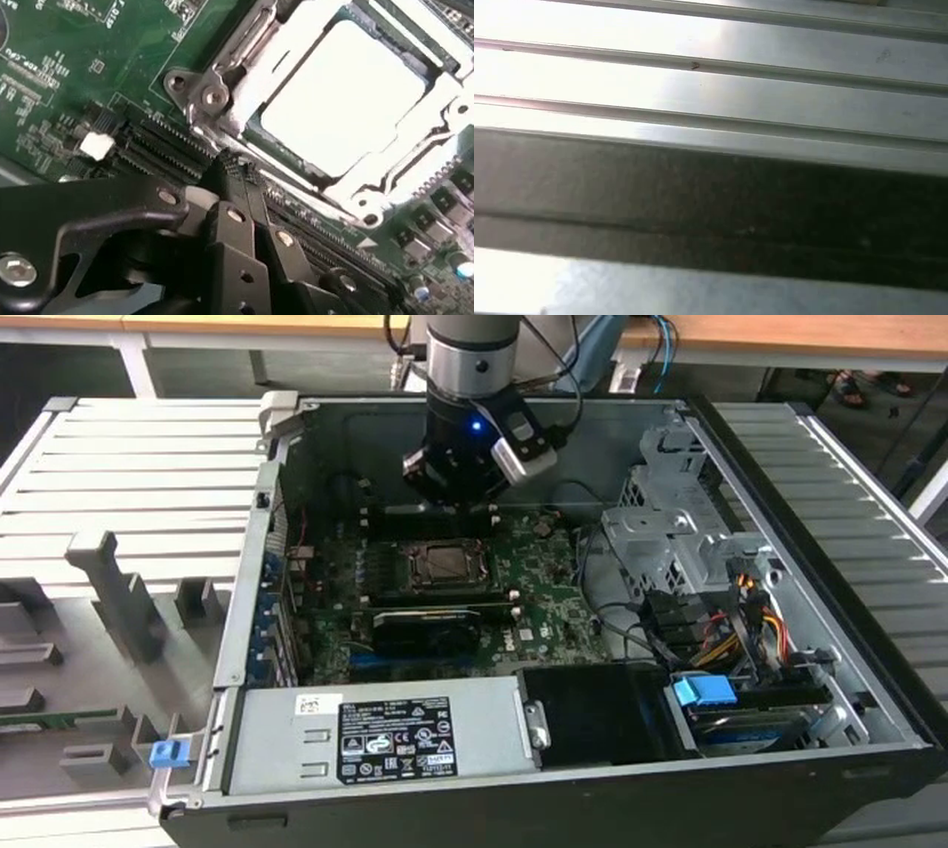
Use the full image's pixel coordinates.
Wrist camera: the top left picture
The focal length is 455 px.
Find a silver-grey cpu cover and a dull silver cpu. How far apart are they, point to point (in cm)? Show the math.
Silver-grey cpu cover: pixel (231, 63), depth ≈ 14.5 cm
Dull silver cpu: pixel (356, 97), depth ≈ 14.8 cm
Difference in the image plane ≈ 4.3 cm
Depth difference = 14.8 - 14.5 = 0.3 cm
Total distance = sqrt(difference in the image plane^2 + depth difference^2) = sqrt(4.3^2 + 0.3^2) = 4.3 cm
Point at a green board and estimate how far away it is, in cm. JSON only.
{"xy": [99, 40], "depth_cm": 14.9}
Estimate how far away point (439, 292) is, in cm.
20.2
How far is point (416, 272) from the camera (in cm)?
19.6
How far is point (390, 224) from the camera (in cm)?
18.4
